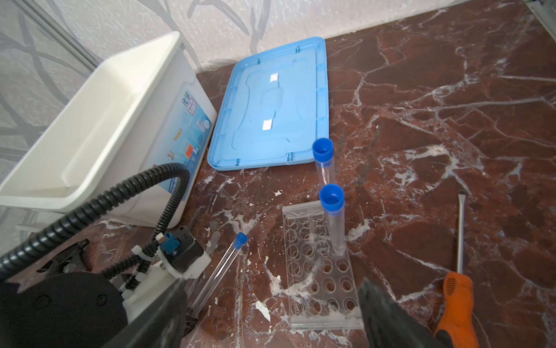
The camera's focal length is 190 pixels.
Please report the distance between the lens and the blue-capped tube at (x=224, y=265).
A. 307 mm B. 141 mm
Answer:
A
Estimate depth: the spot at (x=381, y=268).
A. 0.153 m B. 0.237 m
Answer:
B
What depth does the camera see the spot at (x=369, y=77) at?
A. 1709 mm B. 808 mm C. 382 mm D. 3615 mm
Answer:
C
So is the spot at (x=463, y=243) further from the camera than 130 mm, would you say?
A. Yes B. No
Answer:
A
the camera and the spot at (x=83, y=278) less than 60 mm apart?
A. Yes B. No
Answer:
B
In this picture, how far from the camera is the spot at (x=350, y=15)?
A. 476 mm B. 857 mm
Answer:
A
